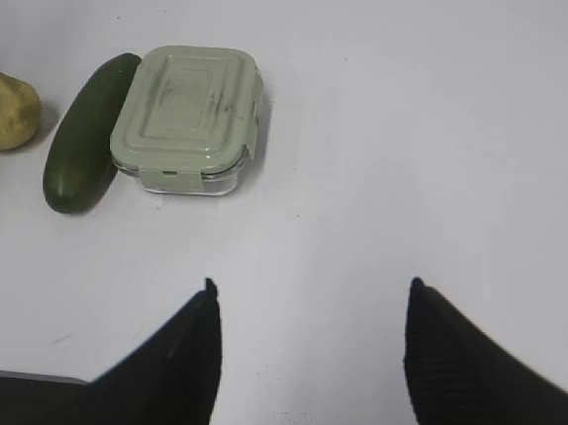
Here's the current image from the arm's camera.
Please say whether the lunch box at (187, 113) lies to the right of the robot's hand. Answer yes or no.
no

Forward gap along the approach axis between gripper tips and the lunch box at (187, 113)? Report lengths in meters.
Around 0.287 meters to go.

